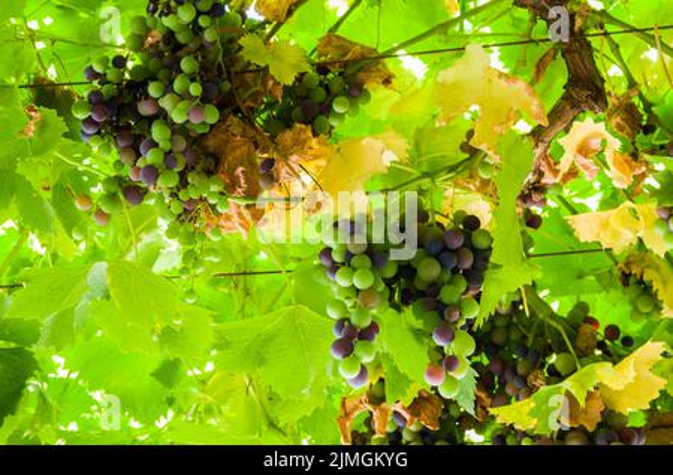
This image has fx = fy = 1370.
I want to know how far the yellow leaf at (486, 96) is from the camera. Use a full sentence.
The yellow leaf at (486, 96) has a depth from the camera of 0.940 metres.

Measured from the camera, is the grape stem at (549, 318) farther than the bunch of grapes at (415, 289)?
Yes

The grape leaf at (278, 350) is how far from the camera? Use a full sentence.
In this image, the depth of the grape leaf at (278, 350) is roughly 1.010 metres.

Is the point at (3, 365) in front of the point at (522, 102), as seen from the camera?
No

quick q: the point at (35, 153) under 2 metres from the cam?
Yes

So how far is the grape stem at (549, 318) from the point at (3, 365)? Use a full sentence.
The vector from the grape stem at (549, 318) to the point at (3, 365) has a length of 0.458 metres.

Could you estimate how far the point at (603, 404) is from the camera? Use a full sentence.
The estimated depth of the point at (603, 404) from the camera is 1.032 metres.

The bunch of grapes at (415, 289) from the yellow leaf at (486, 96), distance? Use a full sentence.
distance from the bunch of grapes at (415, 289) to the yellow leaf at (486, 96) is roughly 0.142 metres

